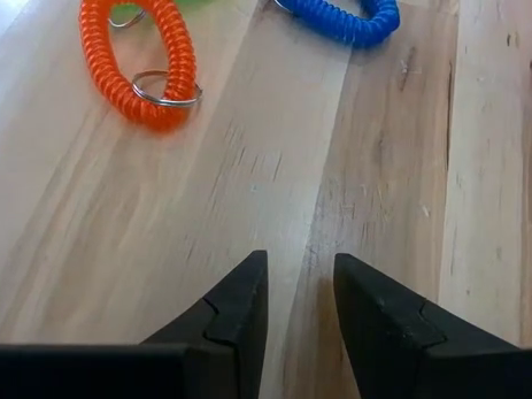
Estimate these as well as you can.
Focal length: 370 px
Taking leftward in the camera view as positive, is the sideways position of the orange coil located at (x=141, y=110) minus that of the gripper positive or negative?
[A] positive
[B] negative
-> A
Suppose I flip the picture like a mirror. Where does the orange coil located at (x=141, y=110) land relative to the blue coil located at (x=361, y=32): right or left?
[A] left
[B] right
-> B
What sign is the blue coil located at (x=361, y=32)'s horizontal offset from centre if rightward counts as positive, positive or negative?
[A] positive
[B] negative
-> A
